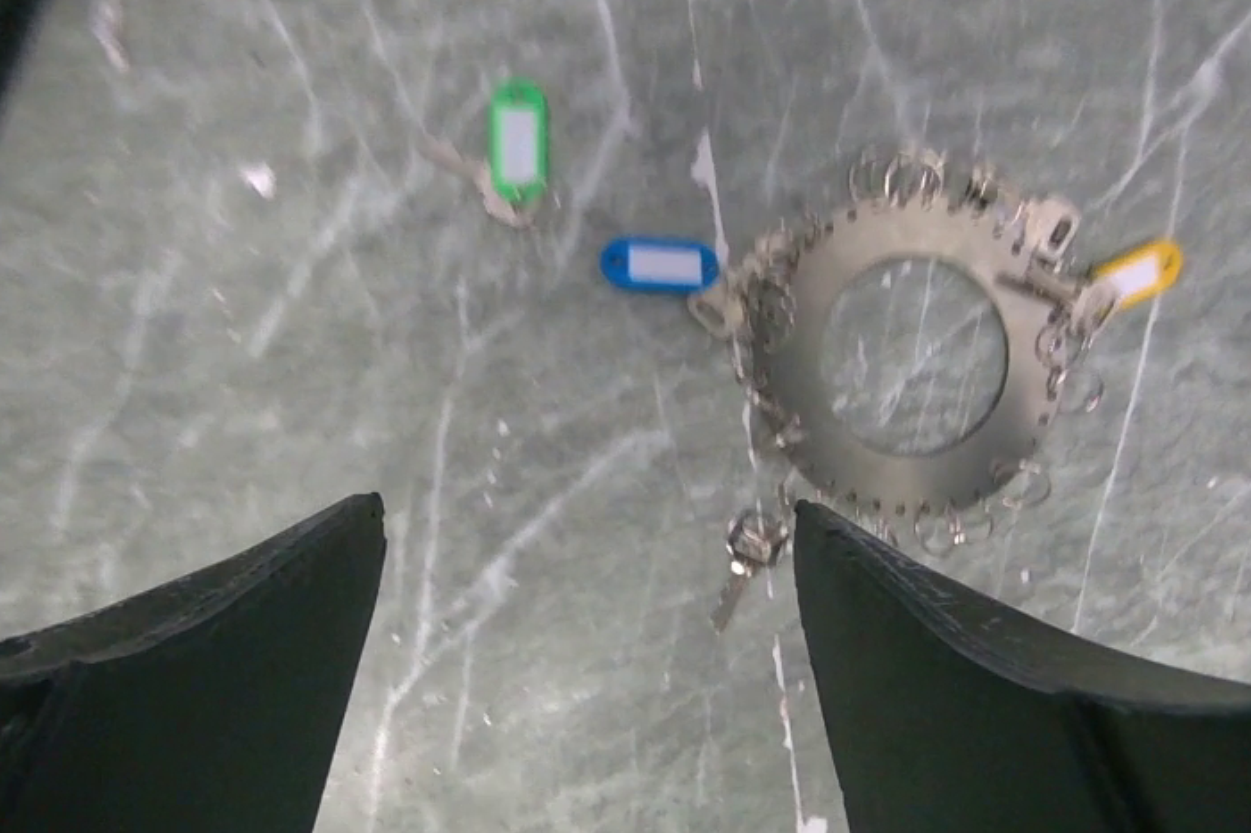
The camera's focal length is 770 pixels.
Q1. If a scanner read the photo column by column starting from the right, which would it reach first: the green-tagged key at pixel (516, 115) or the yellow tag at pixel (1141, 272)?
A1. the yellow tag

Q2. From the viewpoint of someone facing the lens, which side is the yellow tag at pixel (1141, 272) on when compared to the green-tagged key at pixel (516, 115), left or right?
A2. left

